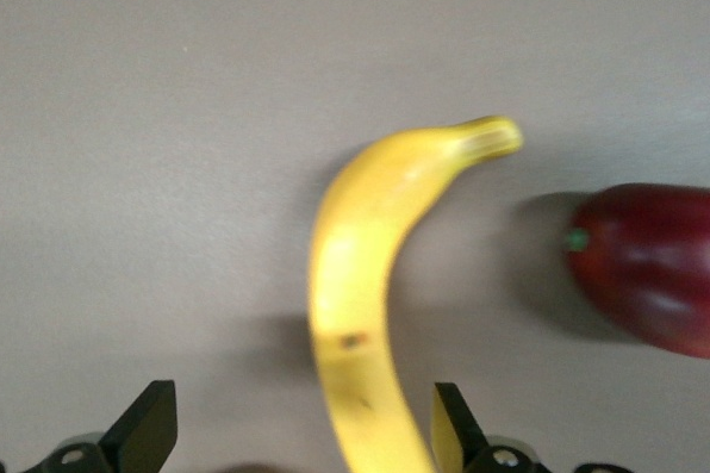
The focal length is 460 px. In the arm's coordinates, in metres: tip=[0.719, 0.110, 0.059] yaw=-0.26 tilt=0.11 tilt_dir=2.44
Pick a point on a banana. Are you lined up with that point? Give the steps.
Banana: at (379, 312)
Going straight down, the gripper lands at: (315, 380)
Offset right in the image ≈ 0.028 m
Offset up in the image ≈ 0.028 m
Image right, in the arm's axes = (cos(yaw), sin(yaw)) = (cos(-0.26), sin(-0.26)) = (0.966, -0.257)
Image up, in the arm's axes = (-sin(yaw), cos(yaw)) = (0.257, 0.966)
Move = offset right * image right + offset up * image up = 0.028 * (0.966, -0.257) + 0.028 * (0.257, 0.966) = (0.034, 0.020) m
Goal = tip + move = (0.719, 0.110) + (0.034, 0.020) = (0.753, 0.130) m
Length of the move = sqrt(0.034^2 + 0.020^2) = 0.039 m
Lined up (within 0.02 m)? 0.039 >= 0.02, so no
